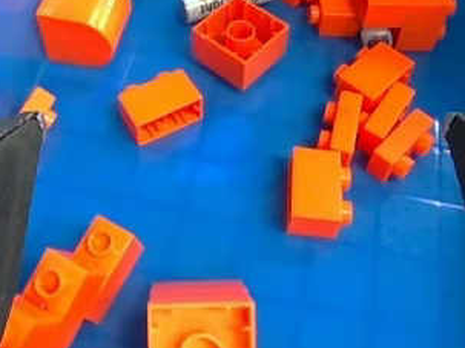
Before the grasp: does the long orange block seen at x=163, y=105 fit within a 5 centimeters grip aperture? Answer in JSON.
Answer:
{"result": true}
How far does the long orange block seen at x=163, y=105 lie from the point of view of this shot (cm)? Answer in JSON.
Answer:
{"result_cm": 24}
